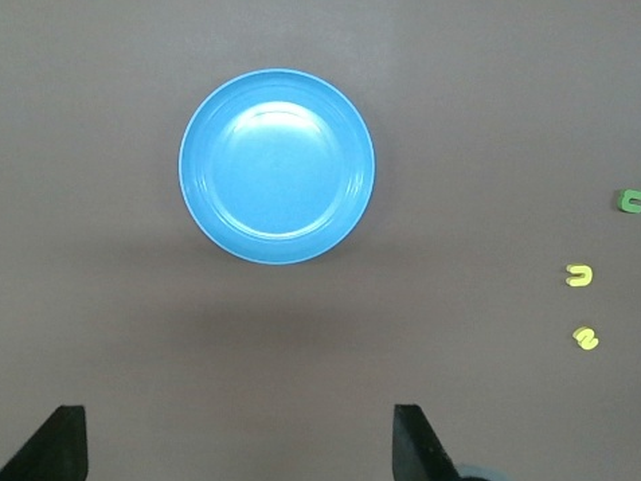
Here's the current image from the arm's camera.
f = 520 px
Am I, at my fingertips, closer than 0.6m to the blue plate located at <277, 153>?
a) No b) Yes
b
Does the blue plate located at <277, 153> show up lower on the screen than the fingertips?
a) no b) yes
a
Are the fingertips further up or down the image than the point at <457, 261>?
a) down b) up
a
